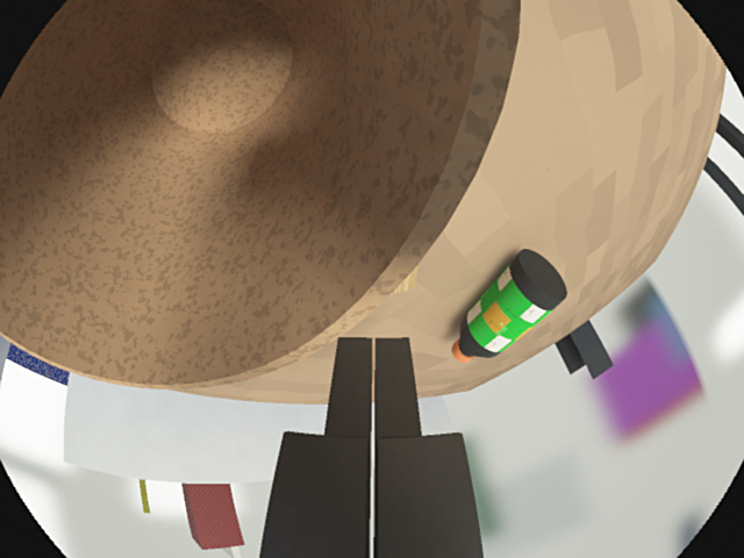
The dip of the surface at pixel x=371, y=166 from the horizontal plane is 90°.
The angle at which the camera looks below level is 36°.
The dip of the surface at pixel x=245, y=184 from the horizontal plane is 82°.
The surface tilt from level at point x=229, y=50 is 0°.
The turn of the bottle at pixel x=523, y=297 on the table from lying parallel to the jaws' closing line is 74°.
